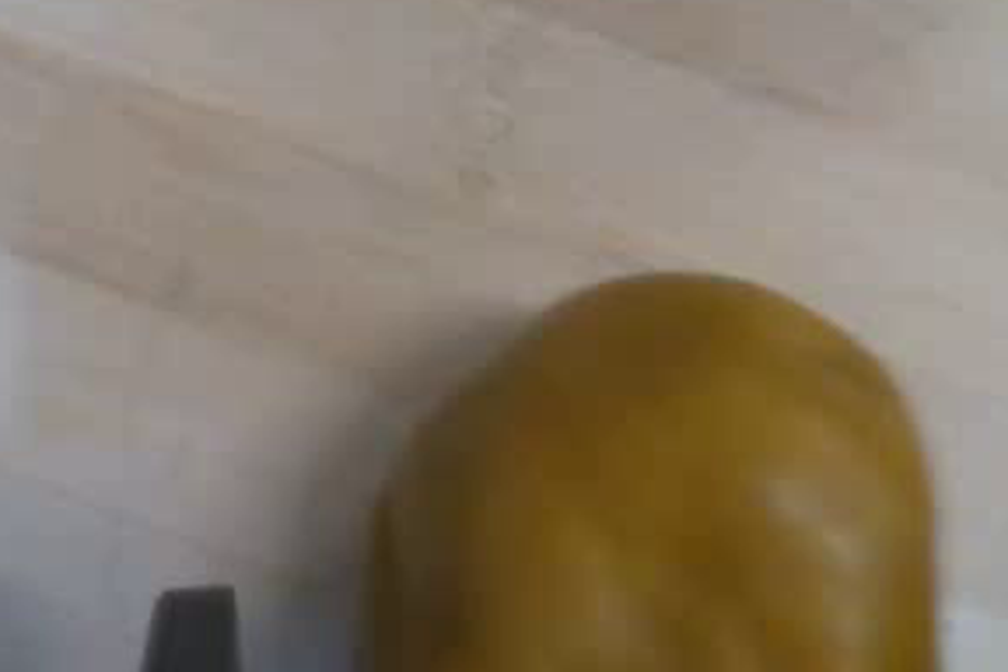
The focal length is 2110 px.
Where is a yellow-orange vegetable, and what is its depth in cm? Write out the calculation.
Position in the image: (666, 614)
Edge pixels: (362, 657), (937, 605)
Apparent span = sqrt((937 - 362)**2 + (657 - 605)**2) = 577 px
True span ~ 5.5 cm
Distance from the camera = focal length * true span / apparent span = 2110 * 5.5 / 577 = 20.1 cm
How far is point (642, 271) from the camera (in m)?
0.24
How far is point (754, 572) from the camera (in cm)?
18.6
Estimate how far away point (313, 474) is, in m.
0.24
